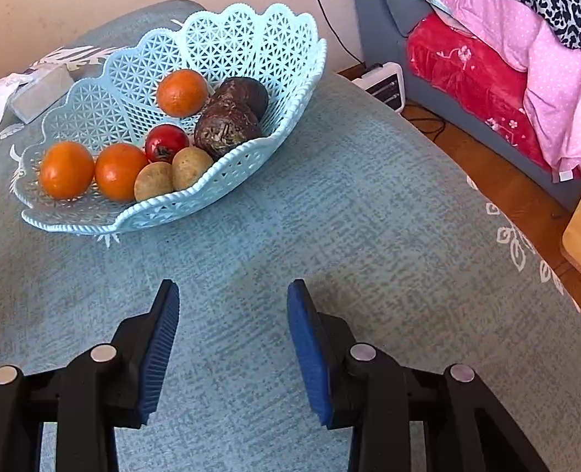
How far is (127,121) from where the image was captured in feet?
0.794

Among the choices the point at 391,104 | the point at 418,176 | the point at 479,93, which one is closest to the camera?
the point at 418,176

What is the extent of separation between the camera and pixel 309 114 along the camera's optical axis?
8.08 inches

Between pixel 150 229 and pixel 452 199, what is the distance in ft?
0.539

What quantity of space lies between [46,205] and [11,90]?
0.942ft

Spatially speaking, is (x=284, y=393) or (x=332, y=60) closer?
(x=284, y=393)

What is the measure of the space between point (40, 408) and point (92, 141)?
227 mm

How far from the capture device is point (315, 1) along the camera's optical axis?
1177mm

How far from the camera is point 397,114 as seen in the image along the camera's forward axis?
0.202 metres

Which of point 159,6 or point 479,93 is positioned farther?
point 479,93

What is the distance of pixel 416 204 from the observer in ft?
0.499

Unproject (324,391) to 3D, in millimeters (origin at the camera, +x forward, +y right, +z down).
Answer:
(75, 9, 37)

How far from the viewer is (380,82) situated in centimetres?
115.6

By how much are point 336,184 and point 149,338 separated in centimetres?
11.7

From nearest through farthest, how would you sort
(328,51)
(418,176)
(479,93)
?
(418,176)
(479,93)
(328,51)

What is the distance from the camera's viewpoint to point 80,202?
0.592ft

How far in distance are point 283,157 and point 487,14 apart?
1.126 metres

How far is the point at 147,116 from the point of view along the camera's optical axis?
24.8cm

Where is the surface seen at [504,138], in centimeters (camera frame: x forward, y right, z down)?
(98.7, 77.2, -31.2)

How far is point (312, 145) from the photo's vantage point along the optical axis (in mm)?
189

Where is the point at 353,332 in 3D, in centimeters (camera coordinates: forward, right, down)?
(12.0, 2.4, 3.5)

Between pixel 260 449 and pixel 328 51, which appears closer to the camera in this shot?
pixel 260 449
